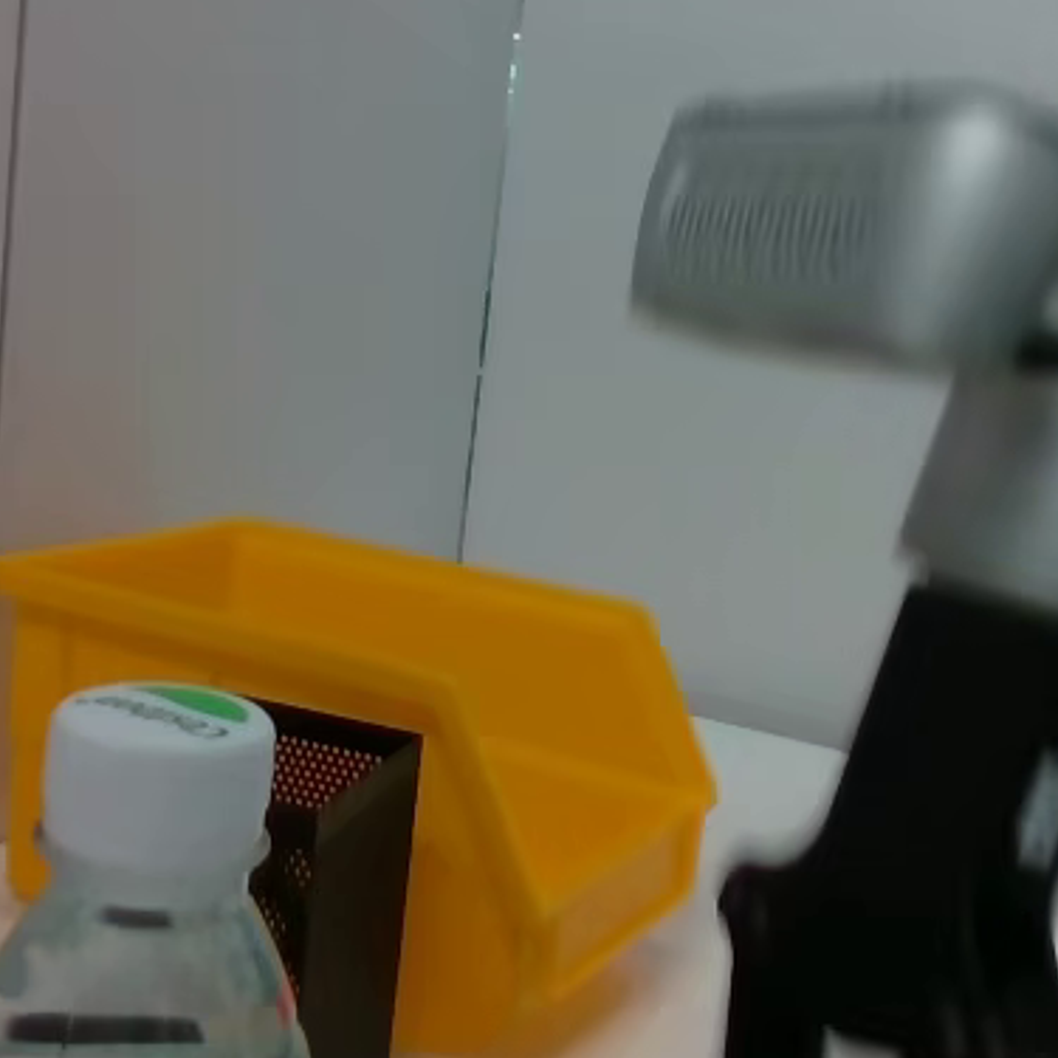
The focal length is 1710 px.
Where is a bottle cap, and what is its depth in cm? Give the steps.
Location: (156, 765)
Endpoints: (45, 768), (270, 789)
Size in the image = √((270 - 45)² + (789 - 768)²) = 226 px
True size ≈ 3.1 cm
Distance = focal length · true size / size in the image = 1710 · 3.1 / 226 = 23.5 cm
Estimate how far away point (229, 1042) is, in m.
0.235
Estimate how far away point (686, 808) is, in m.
0.584
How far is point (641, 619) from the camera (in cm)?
60.7
